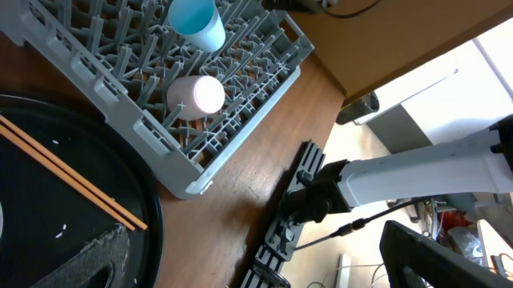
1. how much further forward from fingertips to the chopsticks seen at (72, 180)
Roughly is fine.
0.21 m
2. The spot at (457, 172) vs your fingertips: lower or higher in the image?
Higher
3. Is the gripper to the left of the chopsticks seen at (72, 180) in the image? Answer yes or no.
No
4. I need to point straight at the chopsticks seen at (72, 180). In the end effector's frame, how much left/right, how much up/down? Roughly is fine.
0.24 m left / 0.12 m down
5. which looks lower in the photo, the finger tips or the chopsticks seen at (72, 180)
The finger tips
